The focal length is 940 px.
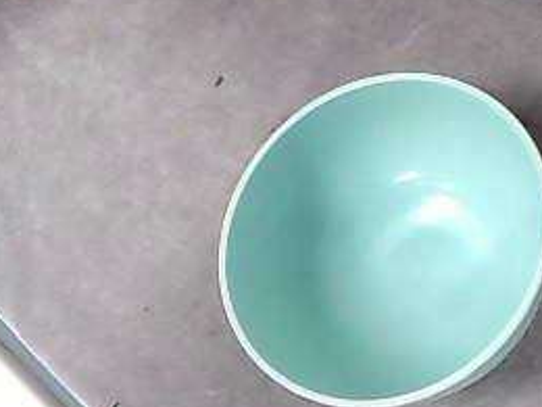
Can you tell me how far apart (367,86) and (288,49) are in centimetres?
10.1

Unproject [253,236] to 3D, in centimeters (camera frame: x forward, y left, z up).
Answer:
(34.1, 0.6, -1.2)

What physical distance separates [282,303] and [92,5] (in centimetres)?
23.8

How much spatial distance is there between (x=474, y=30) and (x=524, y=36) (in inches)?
0.87

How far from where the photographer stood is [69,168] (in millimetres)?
469

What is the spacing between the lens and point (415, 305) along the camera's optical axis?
354mm

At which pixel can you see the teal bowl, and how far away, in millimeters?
(388, 238), 368 millimeters

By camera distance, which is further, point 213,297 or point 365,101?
point 213,297

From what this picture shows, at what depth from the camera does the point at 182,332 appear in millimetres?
404

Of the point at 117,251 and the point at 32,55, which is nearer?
the point at 117,251

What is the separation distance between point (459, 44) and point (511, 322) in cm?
15.5

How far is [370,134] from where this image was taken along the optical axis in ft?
1.173

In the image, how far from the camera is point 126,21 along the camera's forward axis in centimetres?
48.9

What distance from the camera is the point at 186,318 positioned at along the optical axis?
40.5 cm

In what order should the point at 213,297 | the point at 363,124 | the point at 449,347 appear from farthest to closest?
1. the point at 213,297
2. the point at 363,124
3. the point at 449,347

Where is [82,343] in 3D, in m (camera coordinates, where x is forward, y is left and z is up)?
(0.425, 0.085, -0.063)

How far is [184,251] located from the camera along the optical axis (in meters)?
0.419

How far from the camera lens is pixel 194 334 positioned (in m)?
0.400
